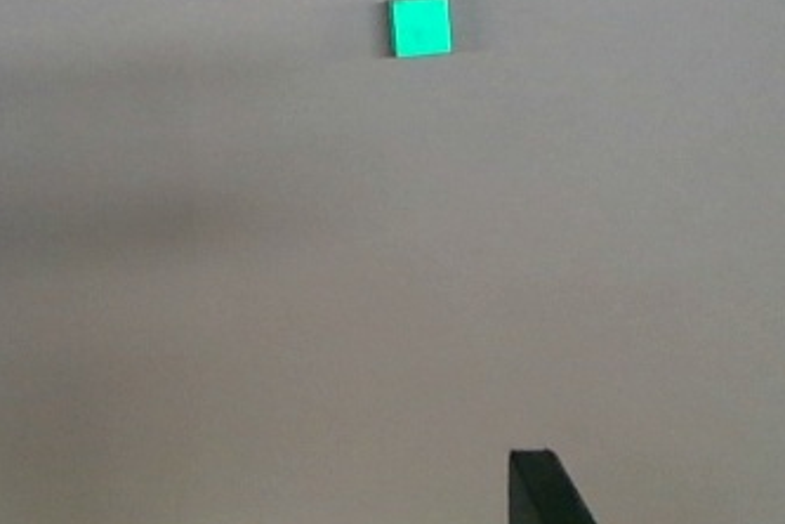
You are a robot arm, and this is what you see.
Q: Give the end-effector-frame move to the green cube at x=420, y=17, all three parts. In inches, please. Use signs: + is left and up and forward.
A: [-4, 3, 17]
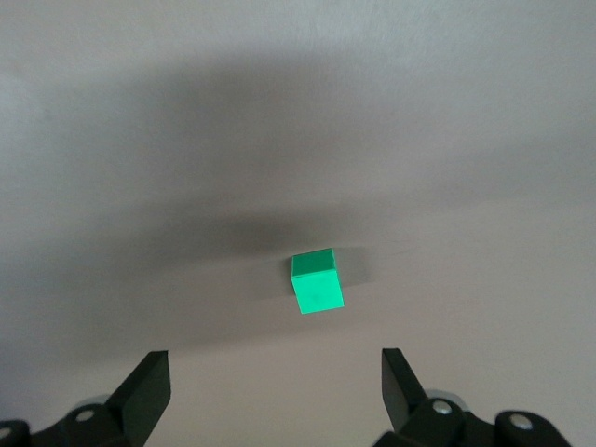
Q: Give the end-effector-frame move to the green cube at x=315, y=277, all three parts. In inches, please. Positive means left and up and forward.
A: [-1, 0, 5]
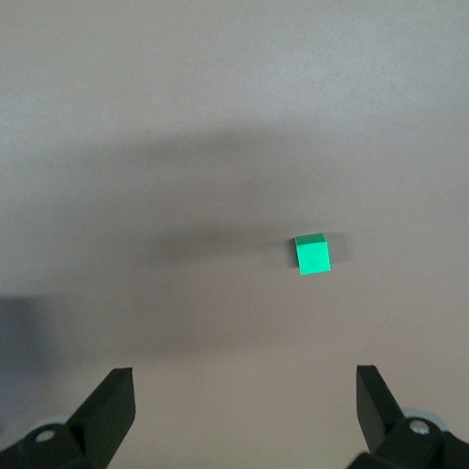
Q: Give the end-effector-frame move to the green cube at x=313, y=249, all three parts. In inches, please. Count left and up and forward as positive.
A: [-2, 1, 11]
